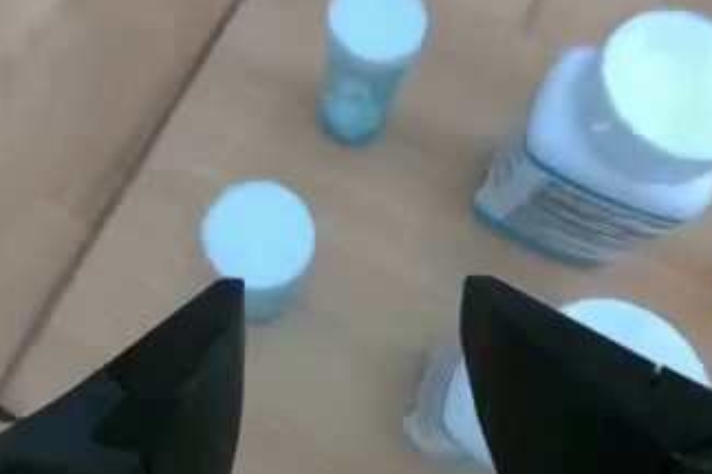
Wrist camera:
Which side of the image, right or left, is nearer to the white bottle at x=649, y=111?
Right
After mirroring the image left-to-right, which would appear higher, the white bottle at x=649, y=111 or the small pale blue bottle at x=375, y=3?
The small pale blue bottle
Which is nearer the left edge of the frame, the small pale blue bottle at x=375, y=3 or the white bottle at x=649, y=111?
The small pale blue bottle
